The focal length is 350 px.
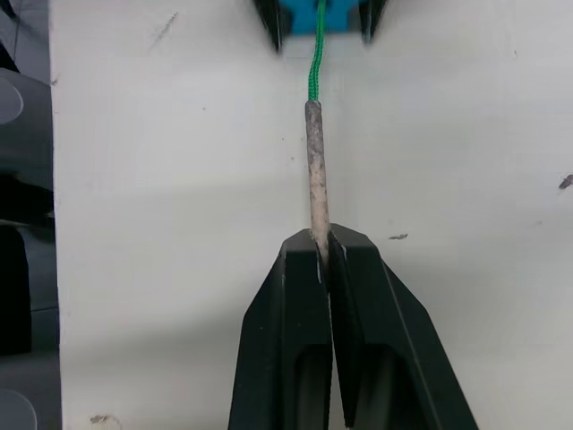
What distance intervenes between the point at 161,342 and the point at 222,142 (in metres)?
0.06

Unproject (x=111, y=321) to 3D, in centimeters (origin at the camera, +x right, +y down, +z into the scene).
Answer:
(-5.0, 3.1, 9.9)

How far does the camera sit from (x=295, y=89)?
123mm

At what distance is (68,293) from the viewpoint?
0.331 ft

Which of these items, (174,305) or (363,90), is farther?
(363,90)

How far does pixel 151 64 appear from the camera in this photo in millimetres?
128

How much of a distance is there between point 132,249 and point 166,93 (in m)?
0.06

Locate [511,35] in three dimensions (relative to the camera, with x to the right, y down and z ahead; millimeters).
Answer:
(88, -68, 134)

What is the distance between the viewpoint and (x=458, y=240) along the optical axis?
10.7cm

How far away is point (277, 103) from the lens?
4.77 inches

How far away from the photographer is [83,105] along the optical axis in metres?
0.12

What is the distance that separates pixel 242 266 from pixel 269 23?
8.7cm

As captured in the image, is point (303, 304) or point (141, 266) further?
point (141, 266)

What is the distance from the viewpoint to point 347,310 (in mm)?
67

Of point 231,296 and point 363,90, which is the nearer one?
point 231,296

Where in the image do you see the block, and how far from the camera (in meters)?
(318, 15), 0.123 meters

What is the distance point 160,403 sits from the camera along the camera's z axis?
0.302 feet

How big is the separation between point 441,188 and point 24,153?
0.32 m
